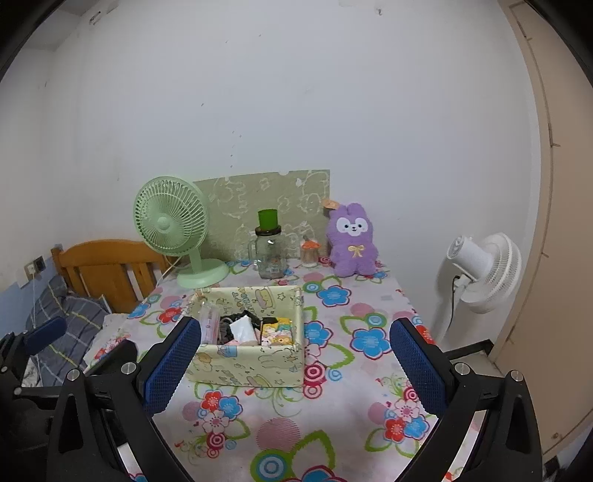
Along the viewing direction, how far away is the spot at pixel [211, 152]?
0.637 m
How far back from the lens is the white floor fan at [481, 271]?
0.554 m
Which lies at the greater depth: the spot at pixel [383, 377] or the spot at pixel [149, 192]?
The spot at pixel [149, 192]
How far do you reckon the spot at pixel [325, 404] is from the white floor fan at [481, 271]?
0.647 m
